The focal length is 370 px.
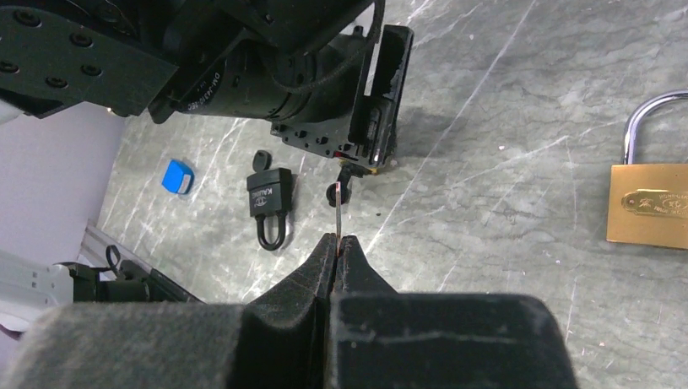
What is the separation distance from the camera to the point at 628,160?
0.230m

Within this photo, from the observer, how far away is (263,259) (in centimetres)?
43.0

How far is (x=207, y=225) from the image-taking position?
0.508 meters

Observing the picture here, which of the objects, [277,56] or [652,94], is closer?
[277,56]

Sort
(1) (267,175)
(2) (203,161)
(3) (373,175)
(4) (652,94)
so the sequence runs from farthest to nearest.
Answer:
(2) (203,161), (1) (267,175), (3) (373,175), (4) (652,94)

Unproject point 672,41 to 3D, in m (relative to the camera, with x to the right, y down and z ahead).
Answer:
(0.218, -0.102, 0.234)

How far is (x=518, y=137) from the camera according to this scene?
0.283 m

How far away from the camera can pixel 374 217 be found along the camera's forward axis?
35.0cm

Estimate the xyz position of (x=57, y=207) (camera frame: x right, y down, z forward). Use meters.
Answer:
(-0.538, 0.024, 0.700)

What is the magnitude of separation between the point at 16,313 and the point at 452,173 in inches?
18.09

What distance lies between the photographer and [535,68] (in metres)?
0.284

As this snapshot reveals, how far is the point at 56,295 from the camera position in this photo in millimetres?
420

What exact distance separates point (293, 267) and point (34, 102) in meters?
0.285

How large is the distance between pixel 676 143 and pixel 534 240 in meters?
0.105

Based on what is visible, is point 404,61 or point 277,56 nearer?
point 277,56

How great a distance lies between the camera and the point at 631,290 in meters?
0.225

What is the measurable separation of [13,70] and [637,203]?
12.36 inches

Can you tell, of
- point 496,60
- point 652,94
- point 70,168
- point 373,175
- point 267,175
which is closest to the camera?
point 652,94

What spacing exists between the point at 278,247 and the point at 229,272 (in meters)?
0.100

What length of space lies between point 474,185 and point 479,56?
0.114 meters

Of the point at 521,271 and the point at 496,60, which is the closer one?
the point at 521,271

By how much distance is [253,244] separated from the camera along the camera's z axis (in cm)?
44.4

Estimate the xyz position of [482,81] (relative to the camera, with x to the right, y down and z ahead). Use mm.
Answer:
(118, -97, 308)
